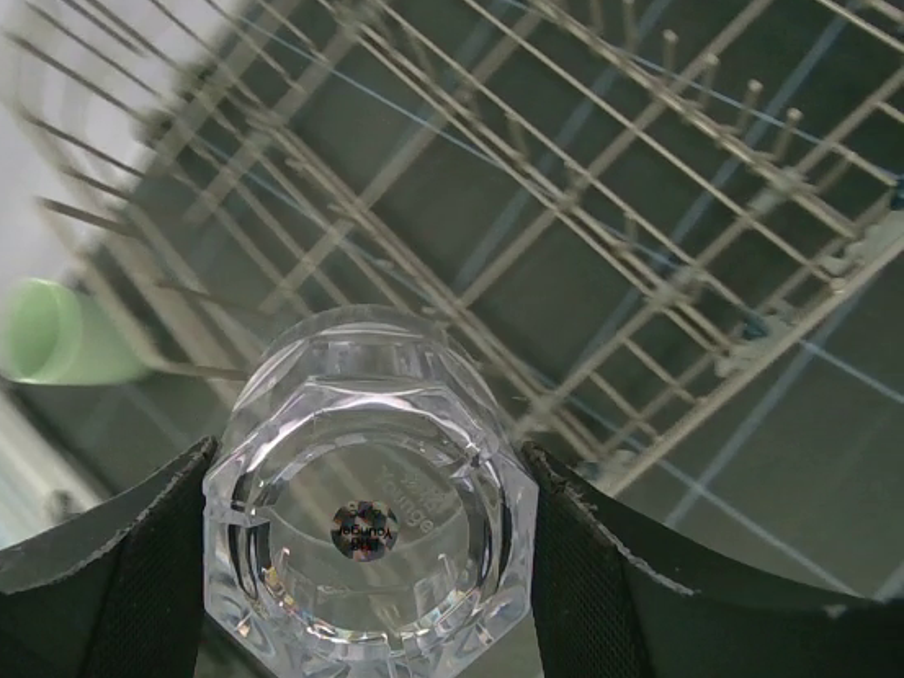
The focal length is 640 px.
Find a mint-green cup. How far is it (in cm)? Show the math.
Position in the image: (56, 337)
Edges: (71, 289), (71, 384)
Span in pixels = 384 - 289 = 95 px
Physical span ≈ 7.1 cm
Distance = focal length × physical span / span in pixels = 640 × 7.1 / 95 = 47.8 cm
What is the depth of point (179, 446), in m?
0.55
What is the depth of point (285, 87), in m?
0.54
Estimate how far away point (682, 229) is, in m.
0.42
